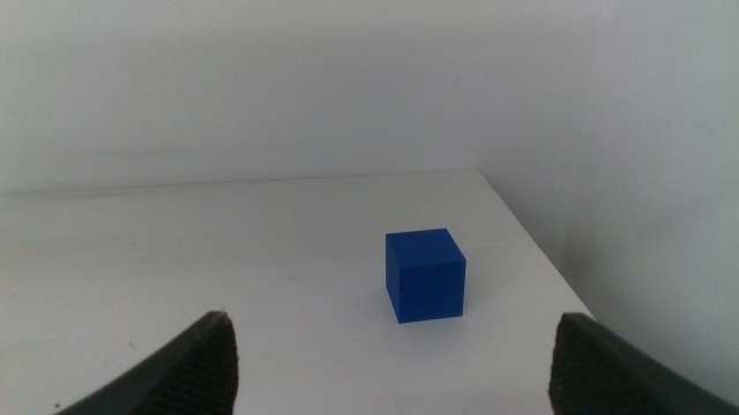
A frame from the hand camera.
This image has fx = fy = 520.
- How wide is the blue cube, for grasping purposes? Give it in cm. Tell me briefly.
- I'd say 6.2 cm.
